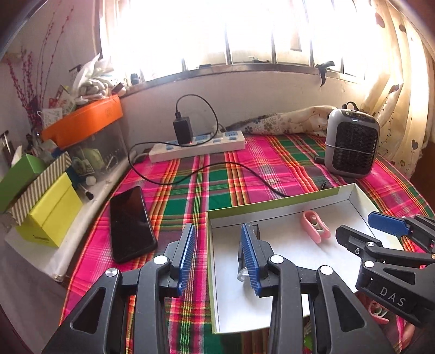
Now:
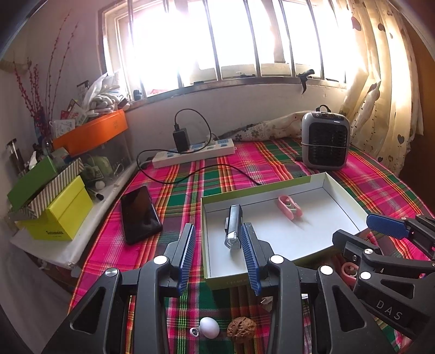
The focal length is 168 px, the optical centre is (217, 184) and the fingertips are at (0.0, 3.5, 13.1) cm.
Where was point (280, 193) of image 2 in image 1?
[303, 207]
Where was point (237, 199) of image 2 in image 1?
[252, 213]
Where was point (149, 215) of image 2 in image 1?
[141, 226]
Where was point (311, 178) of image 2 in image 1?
[339, 190]
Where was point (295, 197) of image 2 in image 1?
[320, 212]
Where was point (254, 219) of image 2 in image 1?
[272, 239]
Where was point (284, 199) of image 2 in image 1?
[309, 216]
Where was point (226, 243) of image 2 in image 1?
[239, 277]
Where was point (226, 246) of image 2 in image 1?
[239, 280]
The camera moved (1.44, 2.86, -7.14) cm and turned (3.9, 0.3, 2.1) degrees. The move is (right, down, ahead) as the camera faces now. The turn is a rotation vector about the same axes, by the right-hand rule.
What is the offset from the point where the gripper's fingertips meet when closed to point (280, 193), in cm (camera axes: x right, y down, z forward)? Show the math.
In image 1: (303, 207)
Lens distortion: too large to triangulate
Depth by eye ≈ 30.2 cm
Right of the camera ≈ 11.9 cm
Down from the camera ≈ 1.7 cm
Offset = (right, down, depth) − fingertips = (11.9, 1.7, 30.2) − (0.0, 3.5, 13.1) = (11.9, -1.8, 17.1) cm
Between the fingers? no
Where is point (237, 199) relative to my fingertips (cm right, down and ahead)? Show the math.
In image 1: (252, 213)
Lens distortion: small
Corrected for the turn = (252, 213) rotated by (-3.9, -0.3, -2.1) degrees = (253, 224)
Shift in y = 224 − 199 = 25 px
Pixels from centre = 224 − 184 = 40 px
Depth = (focal length × move down − pixels from centre × move ahead) / shift = (168 × 2.86 − 40 × (-7.14)) / 25 = (480.48 − (-285.6)) / 25 = 766.08 / 25 = 30.6 cm
Right of the camera = (x − centre x) × depth / focal length = (237 − 217) × 30.6 / 168 = 3.6 cm
Down from the camera = (y − centre y) × depth / focal length = (199 − 184) × 30.6 / 168 = 2.7 cm
Offset = (right, down, depth) − fingertips = (3.6, 2.7, 30.6) − (0.0, 3.5, 13.1) = (3.6, -0.8, 17.5) cm
Between the fingers? no
